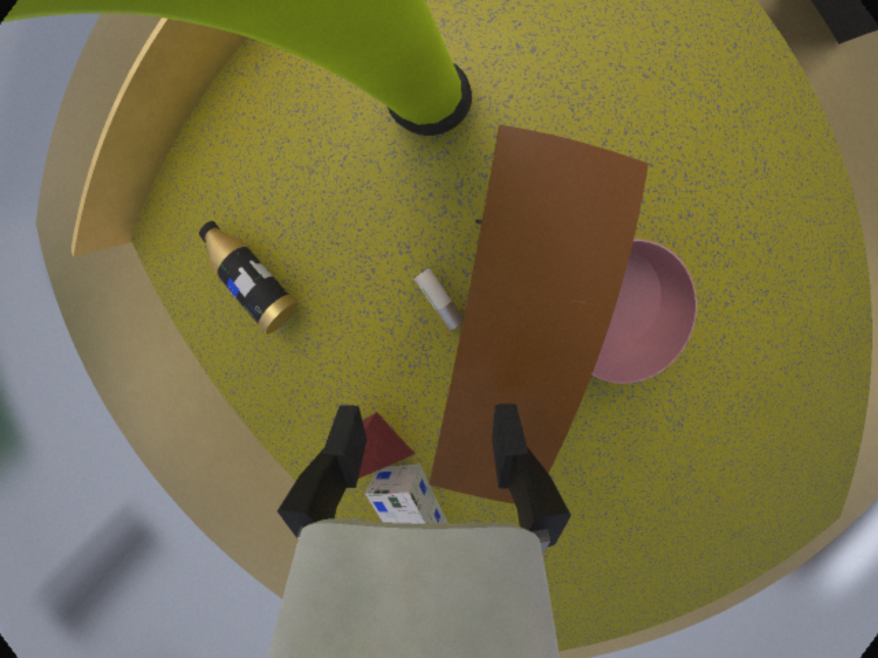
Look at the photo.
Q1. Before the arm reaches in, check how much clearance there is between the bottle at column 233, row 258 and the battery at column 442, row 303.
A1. 6 inches

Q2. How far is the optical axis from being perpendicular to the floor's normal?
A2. 67 degrees

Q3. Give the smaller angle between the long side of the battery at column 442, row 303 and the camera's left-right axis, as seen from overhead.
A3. 55 degrees

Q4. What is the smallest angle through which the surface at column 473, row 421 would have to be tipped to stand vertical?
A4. 90 degrees

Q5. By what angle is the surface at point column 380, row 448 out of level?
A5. 90 degrees

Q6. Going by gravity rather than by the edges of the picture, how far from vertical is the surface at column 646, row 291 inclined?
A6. 90 degrees

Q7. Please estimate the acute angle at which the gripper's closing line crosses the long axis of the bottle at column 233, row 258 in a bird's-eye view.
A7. 46 degrees

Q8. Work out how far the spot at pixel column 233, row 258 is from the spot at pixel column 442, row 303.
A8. 11 inches

